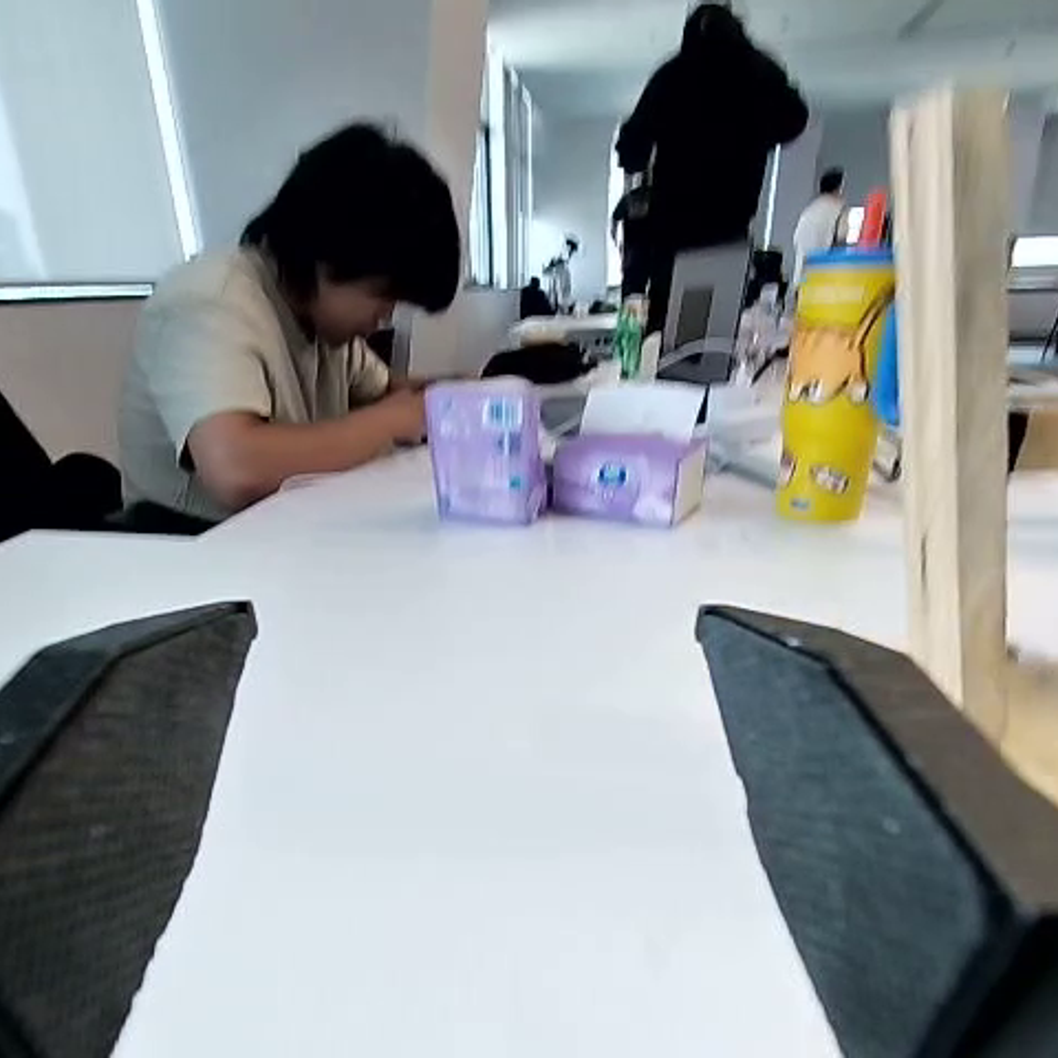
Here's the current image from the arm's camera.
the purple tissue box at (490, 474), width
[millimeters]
97 millimeters or so.
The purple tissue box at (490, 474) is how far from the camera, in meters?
The depth is 0.601 meters.
